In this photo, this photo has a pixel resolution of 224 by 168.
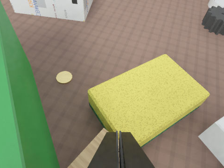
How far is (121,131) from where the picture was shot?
14.3 centimetres

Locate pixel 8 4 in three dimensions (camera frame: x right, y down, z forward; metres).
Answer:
(-0.168, -0.128, 0.291)

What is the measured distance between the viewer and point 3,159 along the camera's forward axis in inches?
2.45

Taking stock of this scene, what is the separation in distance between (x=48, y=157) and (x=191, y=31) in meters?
0.266

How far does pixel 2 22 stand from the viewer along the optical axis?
4.88 inches

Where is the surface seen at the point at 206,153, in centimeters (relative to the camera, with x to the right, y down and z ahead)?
(8.8, 6.5, 16.1)

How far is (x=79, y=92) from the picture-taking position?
0.641 ft

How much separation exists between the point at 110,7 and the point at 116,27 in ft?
0.186

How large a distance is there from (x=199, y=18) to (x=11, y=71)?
12.10 inches

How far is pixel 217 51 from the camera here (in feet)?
0.816

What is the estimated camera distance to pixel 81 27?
26.5 centimetres

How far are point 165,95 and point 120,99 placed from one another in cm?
4.4

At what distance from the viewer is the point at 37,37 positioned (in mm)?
246

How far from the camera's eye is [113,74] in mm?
213

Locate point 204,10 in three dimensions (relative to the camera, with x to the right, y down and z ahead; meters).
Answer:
(0.169, -0.134, 0.315)

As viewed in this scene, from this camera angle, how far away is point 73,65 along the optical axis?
21.9 centimetres
